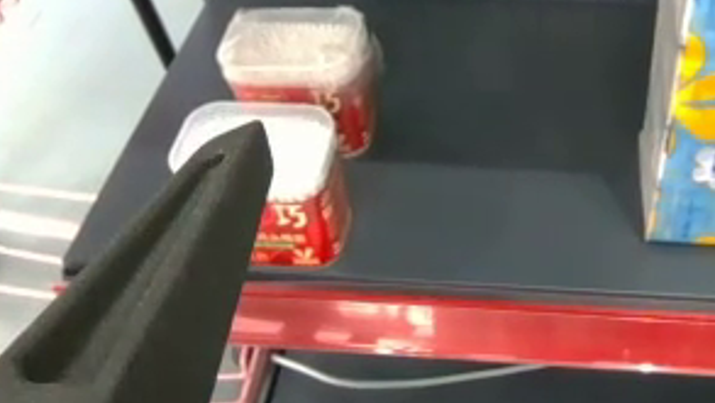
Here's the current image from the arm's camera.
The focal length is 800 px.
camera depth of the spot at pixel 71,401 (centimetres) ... 8.2
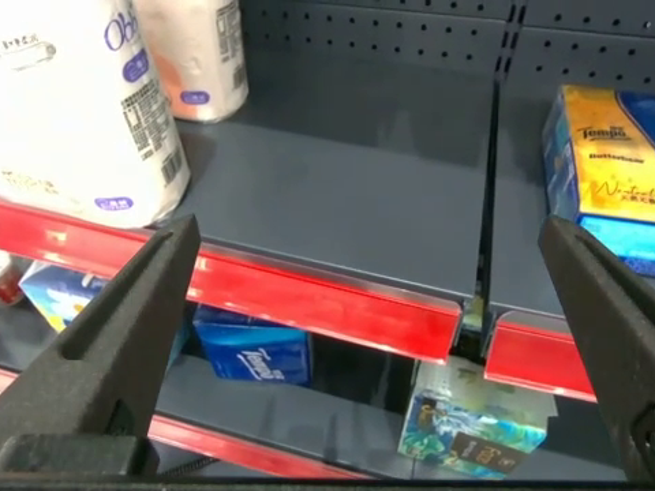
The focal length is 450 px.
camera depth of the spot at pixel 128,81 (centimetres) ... 24.5
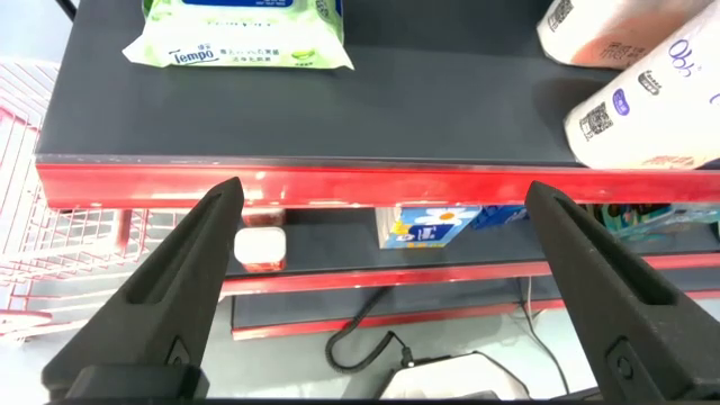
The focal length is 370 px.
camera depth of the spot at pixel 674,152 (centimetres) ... 33.6
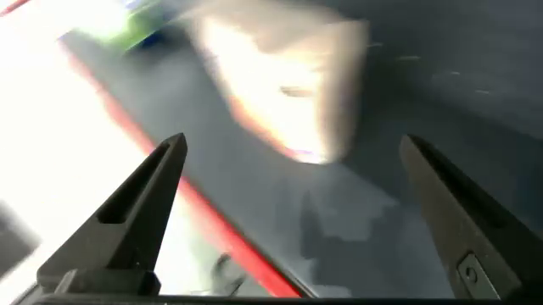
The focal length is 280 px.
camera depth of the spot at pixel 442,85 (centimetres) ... 35.1
